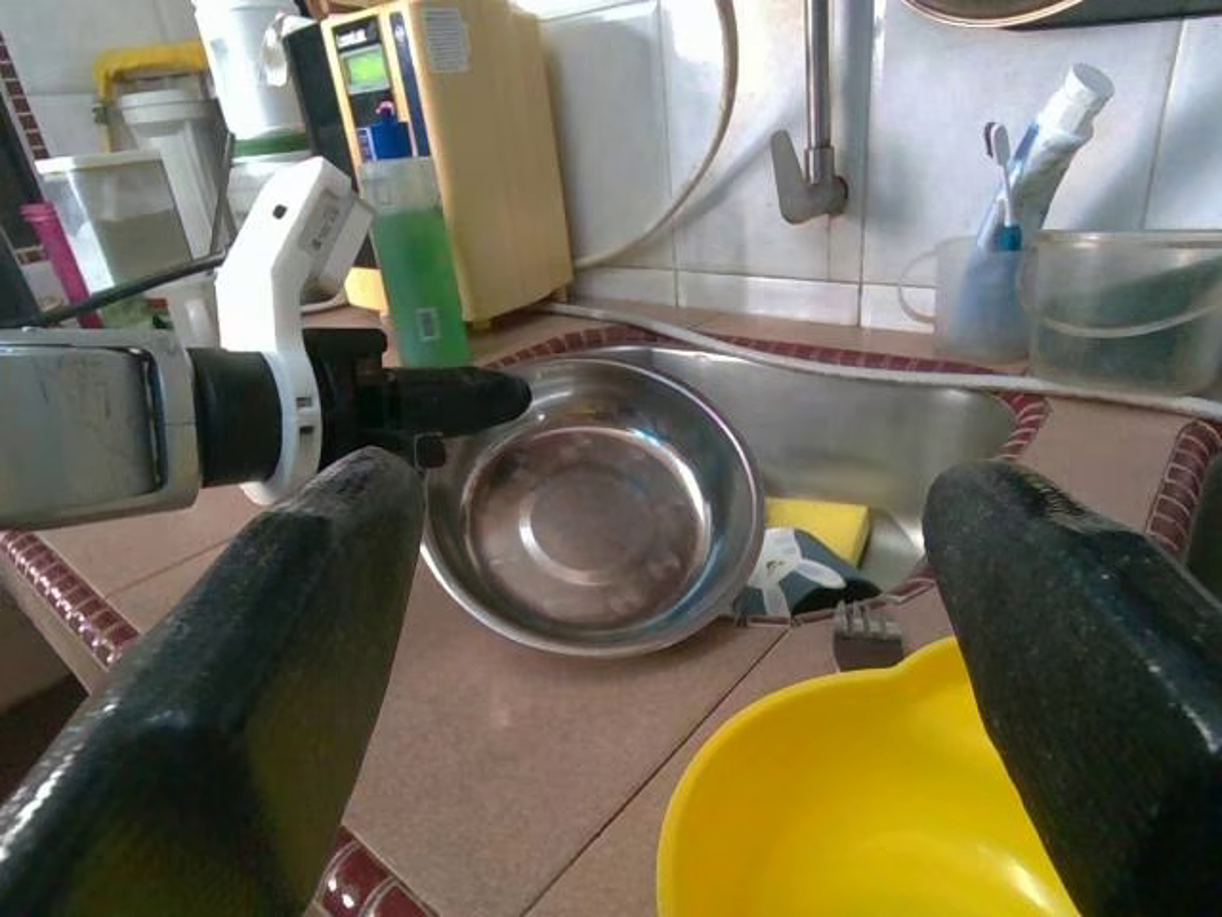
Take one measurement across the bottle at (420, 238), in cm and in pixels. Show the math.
True size ~ 5.8 cm
Edge pixels: (374, 248), (447, 233)
Size in the image = sqrt((447 - 374)**2 + (248 - 233)**2) = 75 px
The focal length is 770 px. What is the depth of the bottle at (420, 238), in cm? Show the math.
Distance = focal length * true size / size in the image = 770 * 5.8 / 75 = 59.5 cm
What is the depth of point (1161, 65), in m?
0.460
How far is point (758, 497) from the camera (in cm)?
32.1
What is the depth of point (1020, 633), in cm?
7.7
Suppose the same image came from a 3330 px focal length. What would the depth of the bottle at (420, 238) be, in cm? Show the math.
Distance = focal length * true size / size in the image = 3330 * 5.8 / 75 = 257.5 cm
